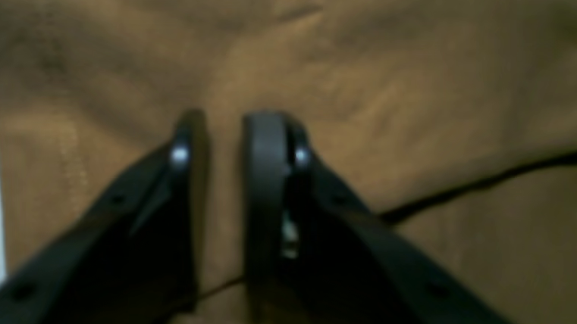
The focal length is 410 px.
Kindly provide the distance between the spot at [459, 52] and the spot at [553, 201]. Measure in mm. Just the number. 64
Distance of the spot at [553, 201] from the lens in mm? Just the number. 162
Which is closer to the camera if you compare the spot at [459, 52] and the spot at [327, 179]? spot at [327, 179]
